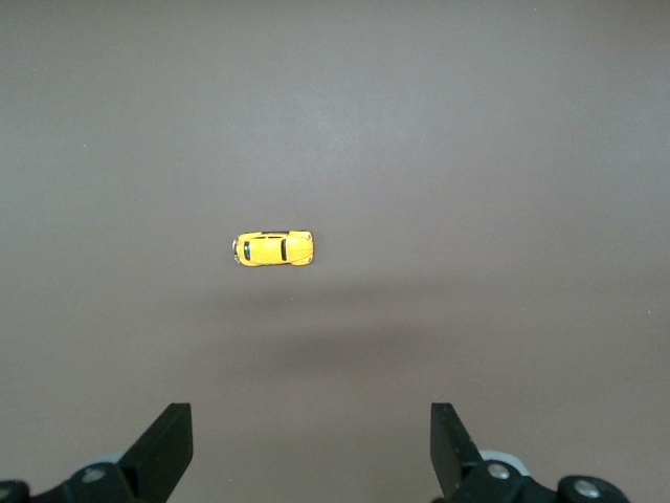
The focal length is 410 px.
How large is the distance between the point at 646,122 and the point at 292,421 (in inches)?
25.92

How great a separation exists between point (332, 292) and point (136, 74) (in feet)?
1.29

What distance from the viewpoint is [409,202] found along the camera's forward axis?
56.5 cm

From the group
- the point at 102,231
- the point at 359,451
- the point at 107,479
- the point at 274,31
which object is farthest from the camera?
the point at 359,451

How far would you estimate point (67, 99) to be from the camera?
1.767 feet

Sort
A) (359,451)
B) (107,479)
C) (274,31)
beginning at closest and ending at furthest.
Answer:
(107,479) < (274,31) < (359,451)

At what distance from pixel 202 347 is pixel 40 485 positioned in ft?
1.12

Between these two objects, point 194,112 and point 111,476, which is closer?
point 111,476

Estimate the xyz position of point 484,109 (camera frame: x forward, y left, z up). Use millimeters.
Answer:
(546, -198, 198)

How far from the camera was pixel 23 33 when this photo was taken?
526mm

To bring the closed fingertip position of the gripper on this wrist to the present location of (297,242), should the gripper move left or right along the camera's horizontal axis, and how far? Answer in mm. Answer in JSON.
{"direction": "left", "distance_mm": 44}

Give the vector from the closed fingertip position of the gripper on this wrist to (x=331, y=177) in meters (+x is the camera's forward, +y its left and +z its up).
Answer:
(0.394, -0.001, 0.170)

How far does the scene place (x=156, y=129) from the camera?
0.55 meters

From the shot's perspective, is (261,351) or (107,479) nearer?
(107,479)

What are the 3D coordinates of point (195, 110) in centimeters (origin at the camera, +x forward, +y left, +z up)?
(54.3, 19.2, 19.5)

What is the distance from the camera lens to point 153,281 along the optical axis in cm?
57.8

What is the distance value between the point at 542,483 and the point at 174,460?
686 millimetres

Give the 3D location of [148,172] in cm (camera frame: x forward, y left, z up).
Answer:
(55.4, 26.1, 11.5)

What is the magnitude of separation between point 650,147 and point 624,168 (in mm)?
43

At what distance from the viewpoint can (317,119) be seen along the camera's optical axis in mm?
547

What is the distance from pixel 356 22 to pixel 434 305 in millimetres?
399

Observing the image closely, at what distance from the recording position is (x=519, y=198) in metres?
0.56

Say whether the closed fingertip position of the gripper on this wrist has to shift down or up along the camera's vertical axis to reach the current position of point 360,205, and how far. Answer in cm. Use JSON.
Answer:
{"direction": "up", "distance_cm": 13.2}

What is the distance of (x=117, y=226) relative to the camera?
56.5 cm

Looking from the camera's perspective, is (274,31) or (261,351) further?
(261,351)

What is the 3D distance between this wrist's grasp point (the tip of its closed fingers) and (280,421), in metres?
0.49

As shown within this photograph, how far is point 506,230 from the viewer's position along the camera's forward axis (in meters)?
0.57
